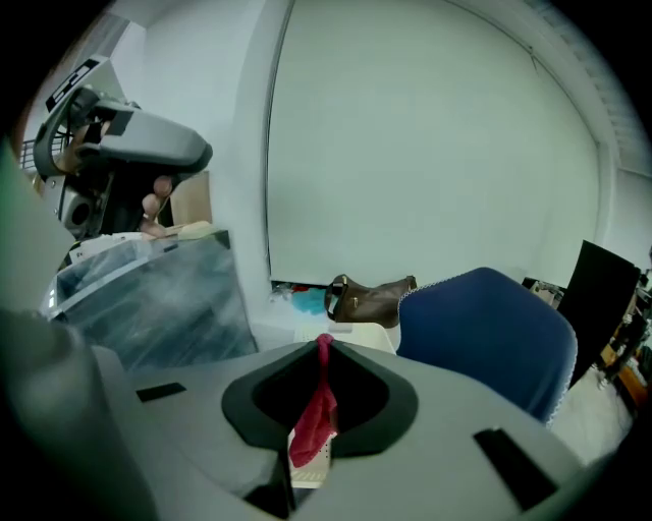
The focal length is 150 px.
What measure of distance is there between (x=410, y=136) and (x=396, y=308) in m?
0.704

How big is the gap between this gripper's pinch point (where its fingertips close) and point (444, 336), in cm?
34.5

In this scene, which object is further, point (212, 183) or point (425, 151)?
point (425, 151)

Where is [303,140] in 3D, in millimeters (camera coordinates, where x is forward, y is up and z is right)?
(502, 485, -95)

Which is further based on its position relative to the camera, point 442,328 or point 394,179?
point 394,179

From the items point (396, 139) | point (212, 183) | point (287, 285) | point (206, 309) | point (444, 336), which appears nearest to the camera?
point (444, 336)

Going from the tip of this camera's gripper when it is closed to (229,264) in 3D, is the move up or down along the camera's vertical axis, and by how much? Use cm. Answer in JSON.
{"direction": "up", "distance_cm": 5.4}

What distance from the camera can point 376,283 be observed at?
70.8 centimetres

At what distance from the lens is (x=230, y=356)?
18.11 inches

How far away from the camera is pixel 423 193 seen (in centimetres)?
53.9

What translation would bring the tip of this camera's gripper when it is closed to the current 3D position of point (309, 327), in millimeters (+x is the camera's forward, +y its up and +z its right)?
(307, -124, -45)

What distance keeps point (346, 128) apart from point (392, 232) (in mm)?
457

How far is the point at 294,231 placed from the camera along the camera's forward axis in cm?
64.8

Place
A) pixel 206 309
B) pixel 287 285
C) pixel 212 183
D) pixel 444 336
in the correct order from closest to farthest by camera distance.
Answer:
pixel 444 336 < pixel 206 309 < pixel 212 183 < pixel 287 285

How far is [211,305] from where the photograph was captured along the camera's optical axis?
37.6 cm

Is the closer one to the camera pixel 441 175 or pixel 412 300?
pixel 412 300

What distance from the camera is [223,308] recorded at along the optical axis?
0.434 meters

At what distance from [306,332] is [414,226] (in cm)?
58.5

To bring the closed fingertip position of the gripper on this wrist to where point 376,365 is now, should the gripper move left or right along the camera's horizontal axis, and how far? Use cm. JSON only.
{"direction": "right", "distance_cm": 3.2}

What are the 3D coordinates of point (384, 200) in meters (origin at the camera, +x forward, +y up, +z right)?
(0.568, 0.255, 0.228)

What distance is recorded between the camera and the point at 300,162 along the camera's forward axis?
1.759ft

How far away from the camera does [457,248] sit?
23.90 inches

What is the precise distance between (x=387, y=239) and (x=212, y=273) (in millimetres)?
649

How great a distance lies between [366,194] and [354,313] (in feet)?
1.579

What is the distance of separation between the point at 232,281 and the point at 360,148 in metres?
0.676

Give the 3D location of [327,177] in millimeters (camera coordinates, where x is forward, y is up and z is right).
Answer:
(553, 341, 0)

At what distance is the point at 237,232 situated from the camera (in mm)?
480
